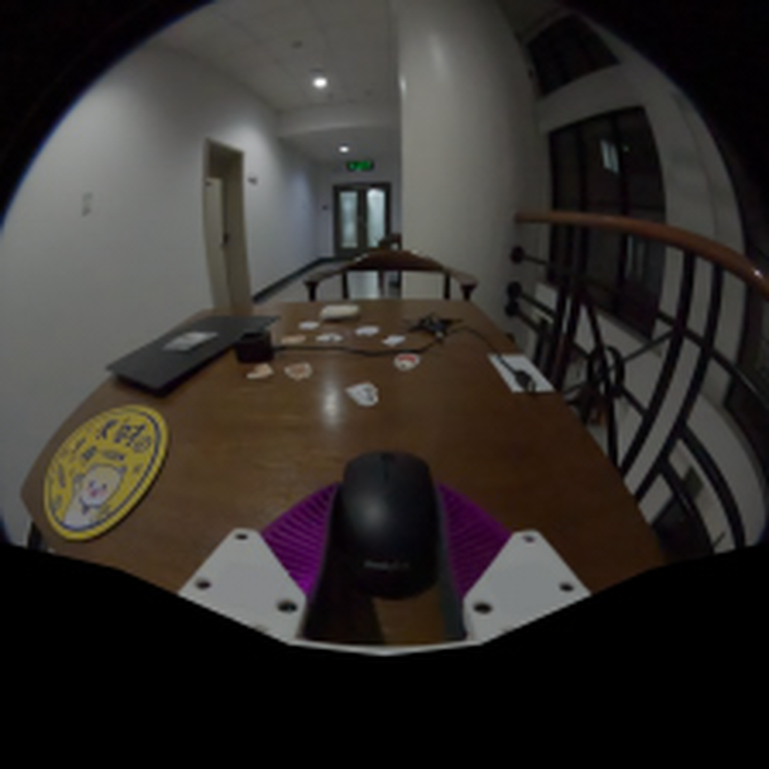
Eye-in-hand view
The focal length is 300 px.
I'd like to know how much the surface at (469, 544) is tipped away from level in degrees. 26 deg.
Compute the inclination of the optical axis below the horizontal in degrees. 30 deg.
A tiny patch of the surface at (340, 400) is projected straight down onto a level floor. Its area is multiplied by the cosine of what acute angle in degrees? 0 deg.
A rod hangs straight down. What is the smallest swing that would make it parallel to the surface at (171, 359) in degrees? 88 deg.
